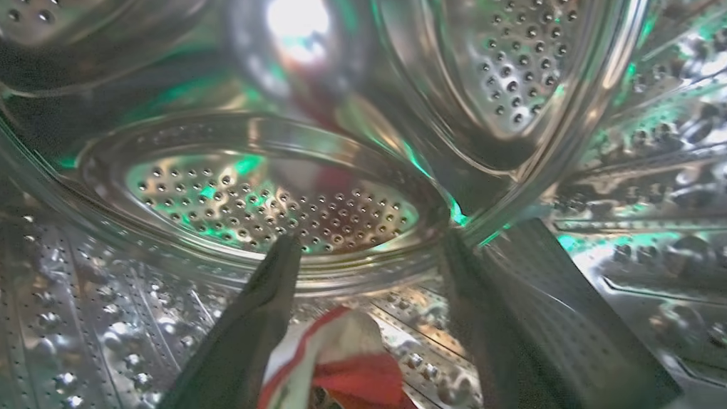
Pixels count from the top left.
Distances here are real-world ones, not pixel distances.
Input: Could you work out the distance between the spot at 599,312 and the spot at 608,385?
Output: 4.2 centimeters
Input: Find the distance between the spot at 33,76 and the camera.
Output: 21.8 centimeters
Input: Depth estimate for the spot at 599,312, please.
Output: 19.5 centimeters
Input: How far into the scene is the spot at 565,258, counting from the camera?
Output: 23.1 centimeters
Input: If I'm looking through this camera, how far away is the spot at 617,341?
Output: 18.0 centimeters
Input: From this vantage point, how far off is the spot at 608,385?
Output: 16.7 centimeters
